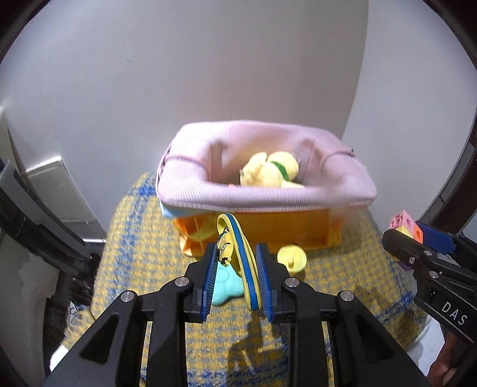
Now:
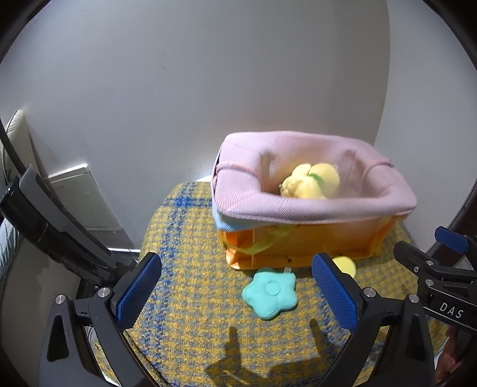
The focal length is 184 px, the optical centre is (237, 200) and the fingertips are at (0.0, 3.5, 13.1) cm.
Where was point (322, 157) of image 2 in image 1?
[279, 145]
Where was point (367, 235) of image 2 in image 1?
[322, 225]
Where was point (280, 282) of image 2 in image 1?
[229, 268]
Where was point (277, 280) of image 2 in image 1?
[226, 267]
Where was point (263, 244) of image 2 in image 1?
[207, 231]
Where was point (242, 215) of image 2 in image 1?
[179, 202]
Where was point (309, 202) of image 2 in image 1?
[249, 190]
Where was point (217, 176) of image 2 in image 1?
[164, 166]
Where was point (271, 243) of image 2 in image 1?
[214, 230]
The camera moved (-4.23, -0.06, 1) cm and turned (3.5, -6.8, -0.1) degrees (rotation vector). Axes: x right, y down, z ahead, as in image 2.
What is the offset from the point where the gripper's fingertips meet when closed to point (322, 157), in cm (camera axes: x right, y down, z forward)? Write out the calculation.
In image 1: (279, 145)
Lens distortion: too large to triangulate
Depth ~ 31.0 cm
Right of the camera ~ 15.8 cm
Down from the camera ~ -8.1 cm
From the fingertips = (right, down, depth) - fingertips = (15.8, -8.1, 31.0) - (0.0, 3.5, 13.1) = (15.8, -11.6, 17.9) cm
Would closing now pinch that exact spot? no
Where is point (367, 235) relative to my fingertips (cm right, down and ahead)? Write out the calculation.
In image 1: (322, 225)
Lens distortion: too large to triangulate
Depth ~ 23.4 cm
Right of the camera ~ 20.5 cm
Down from the camera ~ 5.6 cm
From the fingertips = (right, down, depth) - fingertips = (20.5, 5.6, 23.4) - (0.0, 3.5, 13.1) = (20.5, 2.1, 10.3) cm
Would closing now pinch that exact spot? no
